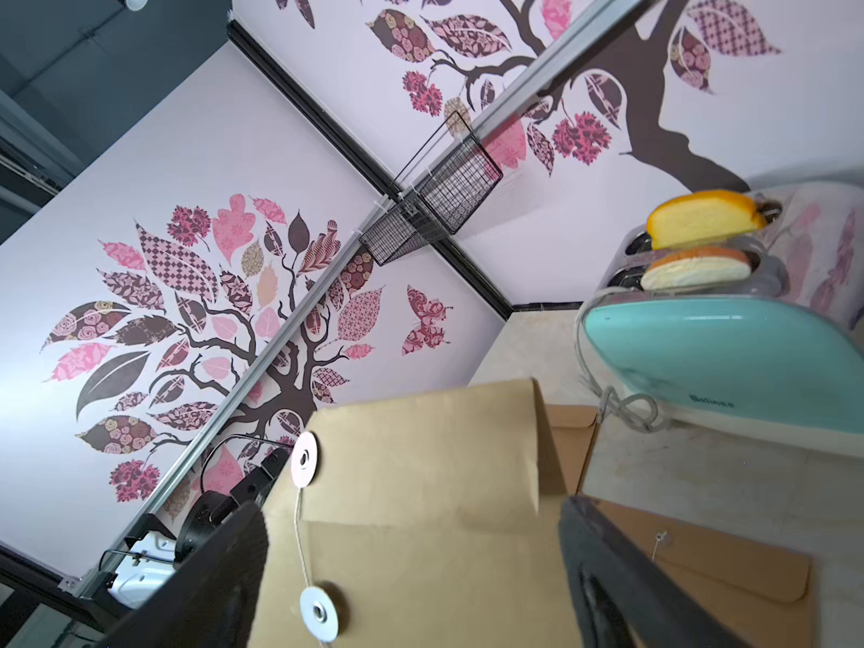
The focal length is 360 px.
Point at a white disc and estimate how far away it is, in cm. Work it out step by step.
Pixel: (306, 446)
Opposite edges: (295, 484), (313, 434)
Size in the image = √((313 - 295)² + (484 - 434)²) = 53 px
Physical size ≈ 2.6 cm
Distance from the camera = focal length · physical size / size in the image = 360 · 2.6 / 53 = 17.7 cm
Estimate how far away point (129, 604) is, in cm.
40.4
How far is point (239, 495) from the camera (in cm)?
28.0
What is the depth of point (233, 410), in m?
0.784
